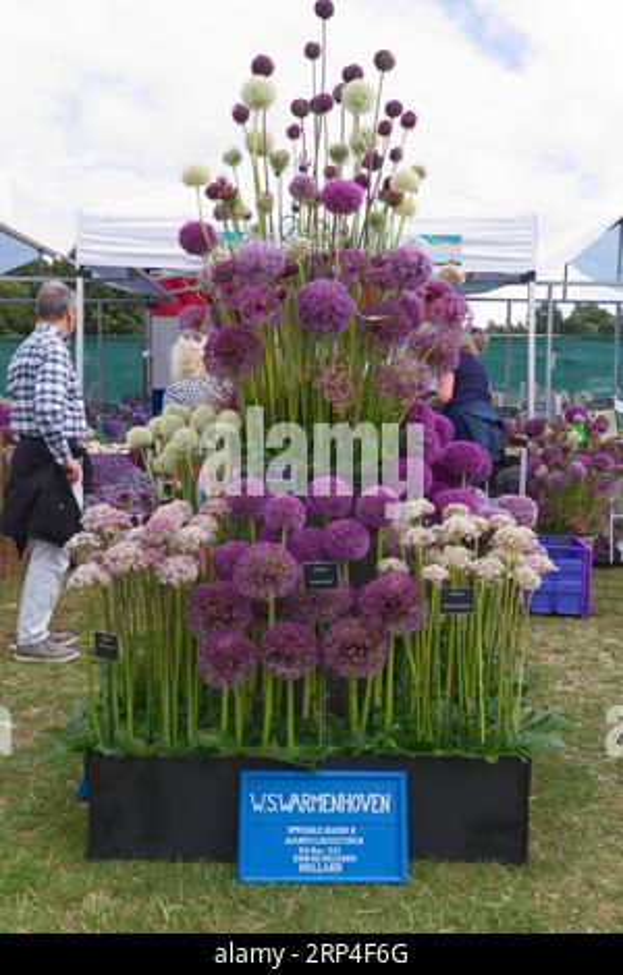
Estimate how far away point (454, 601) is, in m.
2.188
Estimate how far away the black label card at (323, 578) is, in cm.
210.7
